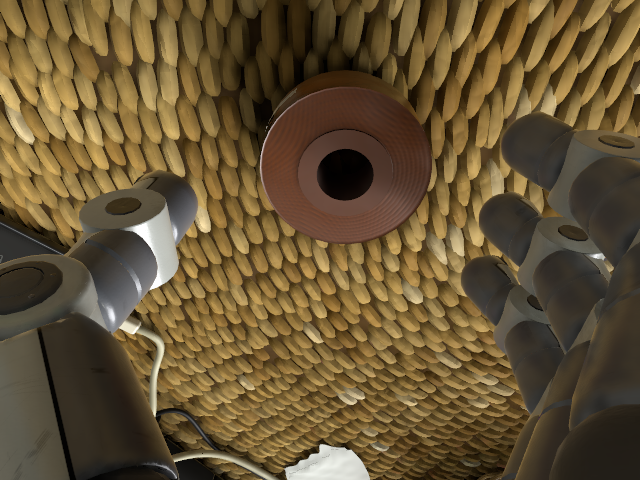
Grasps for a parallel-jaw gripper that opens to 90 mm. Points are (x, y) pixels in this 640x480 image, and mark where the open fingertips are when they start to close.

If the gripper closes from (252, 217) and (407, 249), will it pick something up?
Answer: No

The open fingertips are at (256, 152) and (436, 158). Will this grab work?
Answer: Yes

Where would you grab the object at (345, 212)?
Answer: [[256, 157], [437, 152]]

